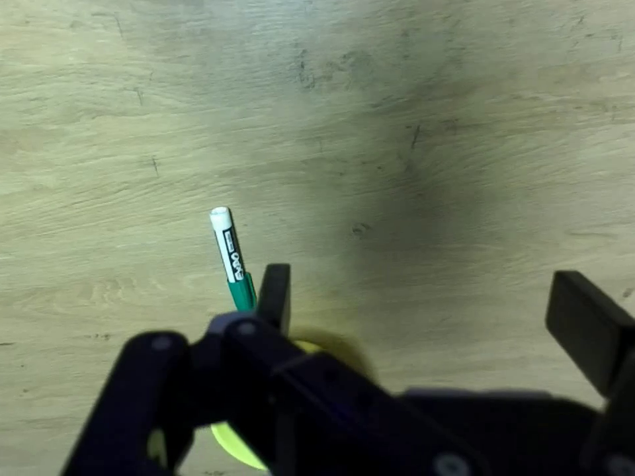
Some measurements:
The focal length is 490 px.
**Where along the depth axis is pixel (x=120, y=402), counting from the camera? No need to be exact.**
9cm

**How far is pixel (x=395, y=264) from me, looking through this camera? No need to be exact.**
51cm

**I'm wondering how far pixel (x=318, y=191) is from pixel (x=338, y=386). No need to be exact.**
38cm

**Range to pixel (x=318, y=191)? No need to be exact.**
47cm

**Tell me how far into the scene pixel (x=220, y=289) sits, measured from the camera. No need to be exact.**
52cm

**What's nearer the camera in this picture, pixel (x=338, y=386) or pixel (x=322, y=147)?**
pixel (x=338, y=386)

